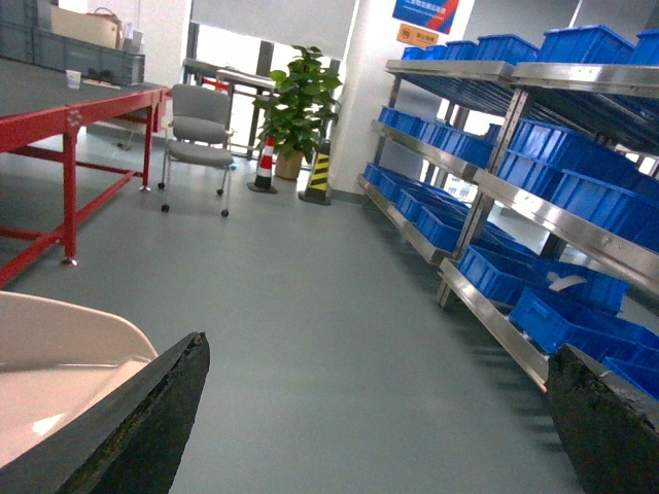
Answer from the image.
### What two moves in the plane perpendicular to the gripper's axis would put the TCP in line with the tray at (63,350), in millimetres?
The gripper should go 186 millimetres to the left and 114 millimetres down.

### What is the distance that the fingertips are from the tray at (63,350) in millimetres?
The tray at (63,350) is 247 millimetres away.

